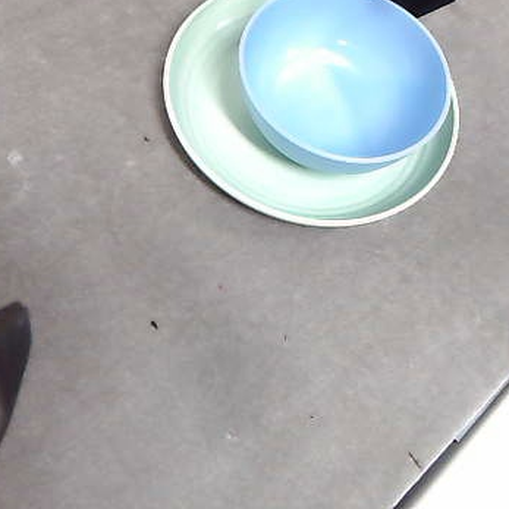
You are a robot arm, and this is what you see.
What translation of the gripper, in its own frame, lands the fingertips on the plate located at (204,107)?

Left by 48 mm; down by 52 mm; forward by 319 mm.

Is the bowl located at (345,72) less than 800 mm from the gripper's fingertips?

Yes.

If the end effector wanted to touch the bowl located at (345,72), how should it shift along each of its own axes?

Right by 49 mm; down by 38 mm; forward by 361 mm.

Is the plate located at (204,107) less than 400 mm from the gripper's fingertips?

Yes.

